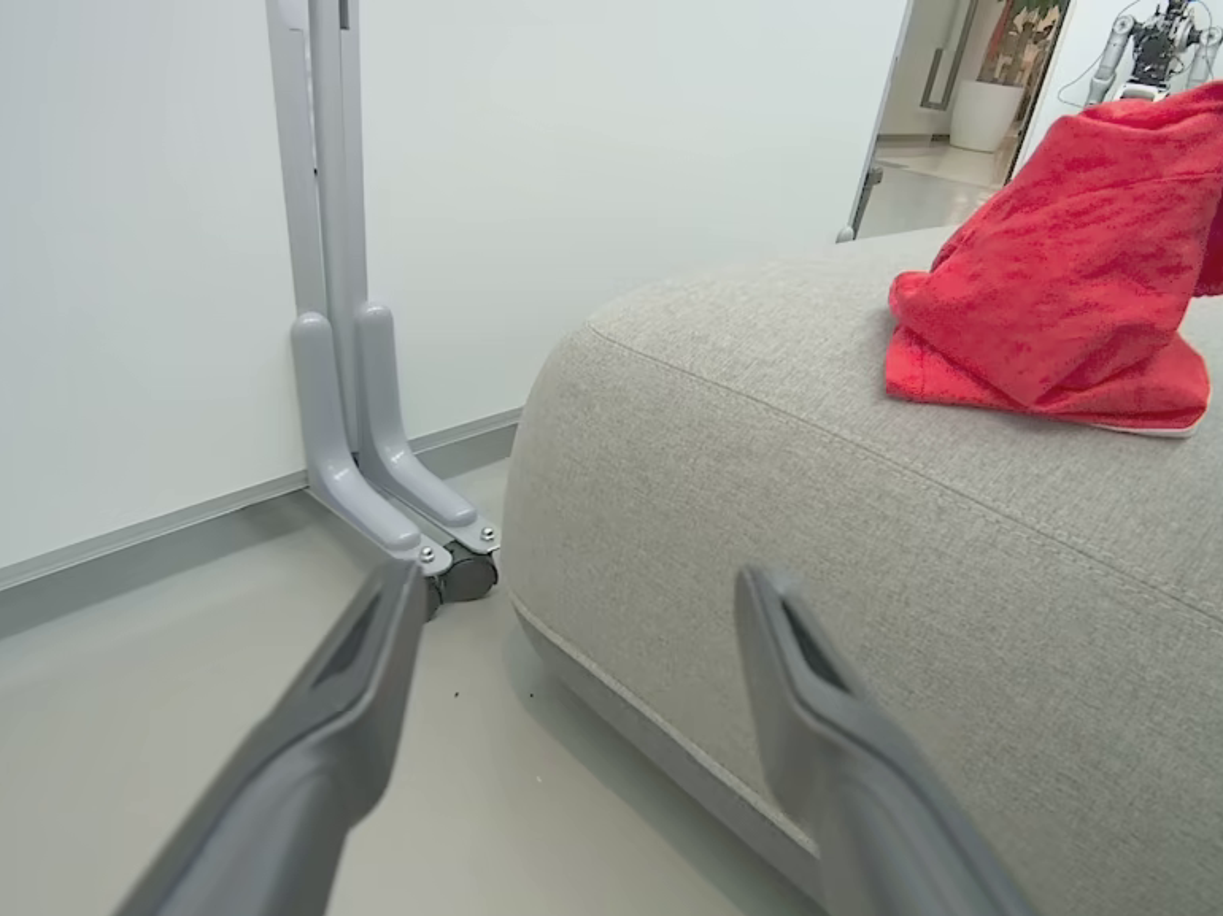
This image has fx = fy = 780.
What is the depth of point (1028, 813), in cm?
32.7
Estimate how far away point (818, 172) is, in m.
1.179
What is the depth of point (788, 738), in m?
0.086
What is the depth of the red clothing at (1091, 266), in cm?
35.5
